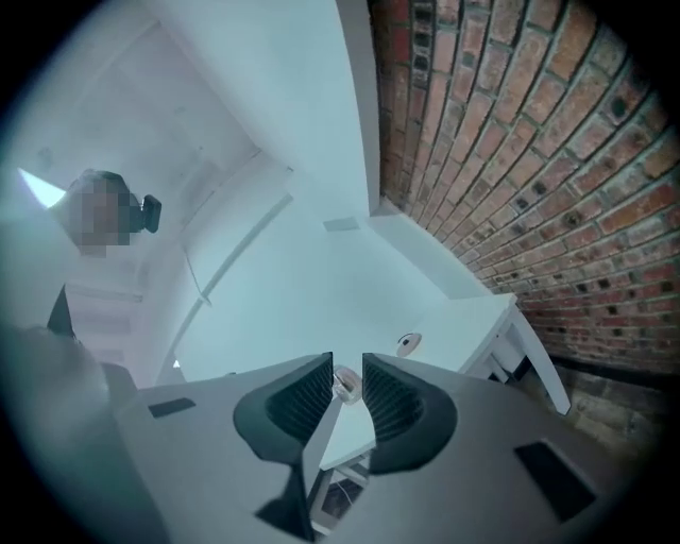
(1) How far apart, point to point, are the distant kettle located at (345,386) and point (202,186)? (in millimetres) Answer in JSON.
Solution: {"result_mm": 2488}
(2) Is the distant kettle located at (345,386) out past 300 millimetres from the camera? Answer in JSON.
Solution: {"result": true}
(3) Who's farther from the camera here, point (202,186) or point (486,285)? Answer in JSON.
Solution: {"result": "point (202,186)"}
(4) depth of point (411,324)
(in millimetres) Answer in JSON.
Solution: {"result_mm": 902}
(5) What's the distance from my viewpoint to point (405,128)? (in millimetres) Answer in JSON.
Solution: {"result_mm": 418}
